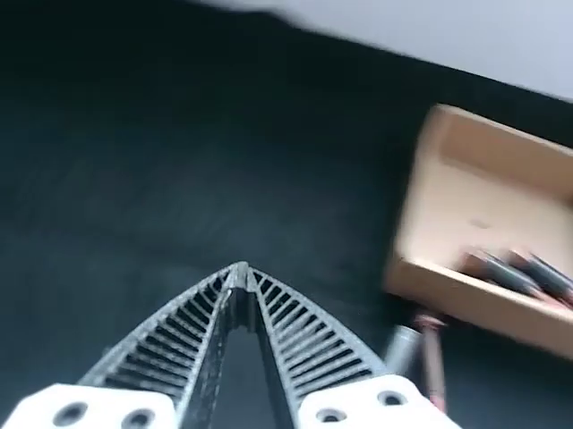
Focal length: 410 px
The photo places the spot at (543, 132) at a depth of 40.4 centimeters.
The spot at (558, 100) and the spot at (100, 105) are 43.6 centimeters apart.
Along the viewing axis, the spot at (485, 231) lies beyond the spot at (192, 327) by 19.3 centimeters.
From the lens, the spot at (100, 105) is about 32.5 centimeters away.
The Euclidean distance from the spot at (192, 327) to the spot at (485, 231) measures 25.5 centimeters.
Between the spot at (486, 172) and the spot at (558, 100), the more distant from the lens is the spot at (558, 100).
